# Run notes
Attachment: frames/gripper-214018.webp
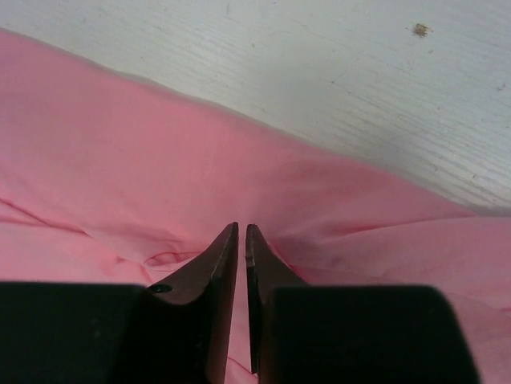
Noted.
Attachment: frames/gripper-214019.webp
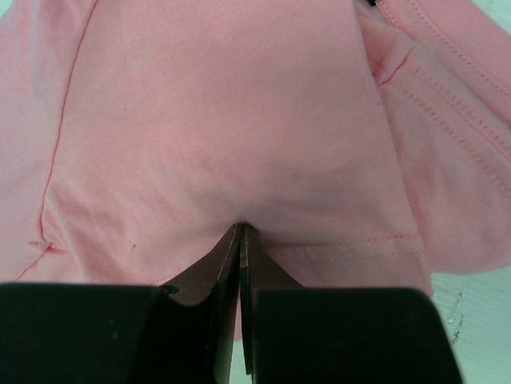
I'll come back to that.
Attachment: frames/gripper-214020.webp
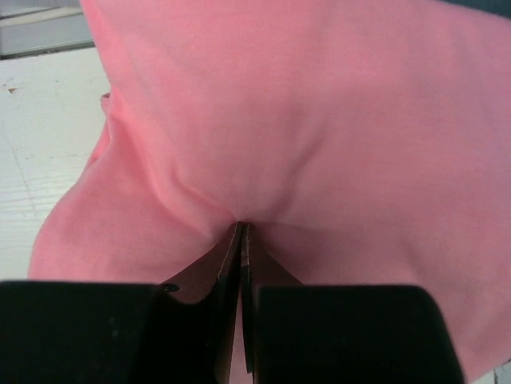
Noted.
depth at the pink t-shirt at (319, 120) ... 15 cm
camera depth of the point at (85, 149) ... 23 cm
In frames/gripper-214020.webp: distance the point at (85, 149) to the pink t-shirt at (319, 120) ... 17 cm
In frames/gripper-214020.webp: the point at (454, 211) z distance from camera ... 15 cm
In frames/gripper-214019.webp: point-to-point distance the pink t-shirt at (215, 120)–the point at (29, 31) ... 11 cm
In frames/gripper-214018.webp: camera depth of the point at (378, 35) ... 15 cm
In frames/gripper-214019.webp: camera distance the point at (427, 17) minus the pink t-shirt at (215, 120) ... -3 cm
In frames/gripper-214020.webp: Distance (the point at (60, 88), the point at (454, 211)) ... 26 cm
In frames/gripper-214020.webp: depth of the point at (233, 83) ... 15 cm
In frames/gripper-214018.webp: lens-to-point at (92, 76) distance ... 22 cm
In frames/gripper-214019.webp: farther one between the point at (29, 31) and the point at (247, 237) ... the point at (29, 31)
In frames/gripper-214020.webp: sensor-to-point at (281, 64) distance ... 15 cm
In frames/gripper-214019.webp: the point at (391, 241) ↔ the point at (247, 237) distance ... 6 cm
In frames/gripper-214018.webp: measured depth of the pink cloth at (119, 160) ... 22 cm
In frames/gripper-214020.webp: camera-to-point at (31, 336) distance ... 3 cm
